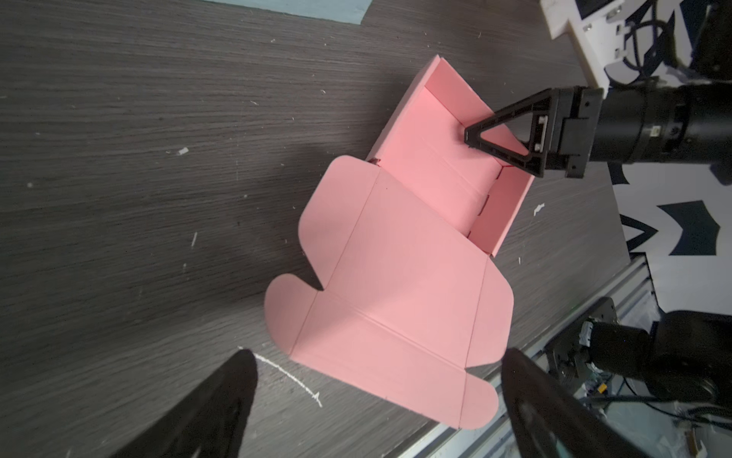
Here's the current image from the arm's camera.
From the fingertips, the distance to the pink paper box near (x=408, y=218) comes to 4.0 in.
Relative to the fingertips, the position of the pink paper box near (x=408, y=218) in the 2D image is higher.
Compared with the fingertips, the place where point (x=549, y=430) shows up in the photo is lower.
